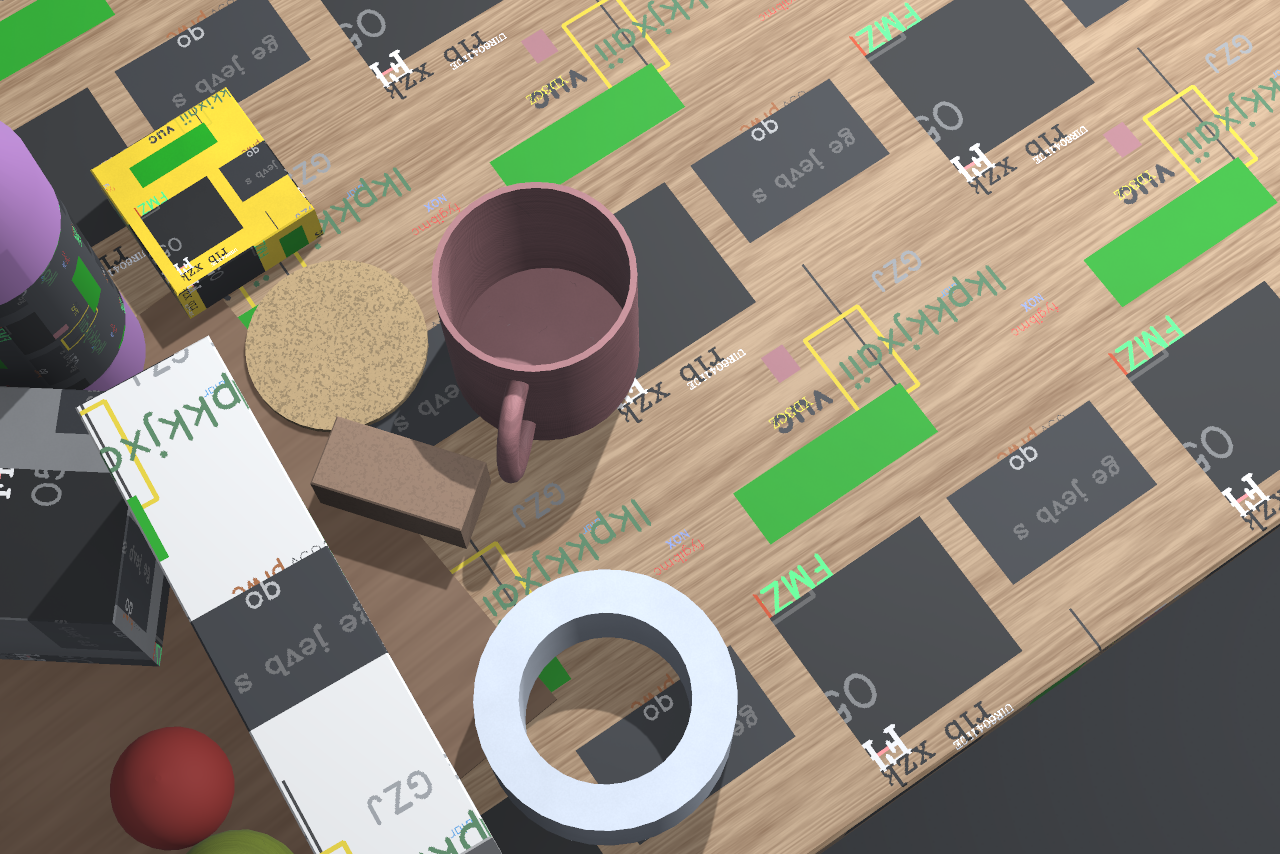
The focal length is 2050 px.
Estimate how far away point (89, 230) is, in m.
1.024
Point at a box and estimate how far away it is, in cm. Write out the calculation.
Location: (208, 202)
Edges: (161, 126), (256, 276)
Size in the image = sqrt((256 - 161)**2 + (276 - 126)**2) = 178 px
True size ~ 8.8 cm
Distance from the camera = focal length * true size / size in the image = 2050 * 8.8 / 178 = 101.3 cm
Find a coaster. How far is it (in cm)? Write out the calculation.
Location: (336, 345)
Edges: (246, 359), (426, 330)
Size in the image = sqrt((426 - 246)**2 + (359 - 330)**2) = 182 px
True size ~ 8.9 cm
Distance from the camera = focal length * true size / size in the image = 2050 * 8.9 / 182 = 100.2 cm
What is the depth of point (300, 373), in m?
0.992
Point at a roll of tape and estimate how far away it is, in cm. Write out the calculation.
Location: (569, 625)
Edges: (547, 583), (669, 828)
Size in the image = sqrt((669 - 547)**2 + (828 - 583)**2) = 274 px
True size ~ 12.0 cm
Distance from the camera = focal length * true size / size in the image = 2050 * 12.0 / 274 = 89.8 cm
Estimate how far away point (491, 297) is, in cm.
100.6
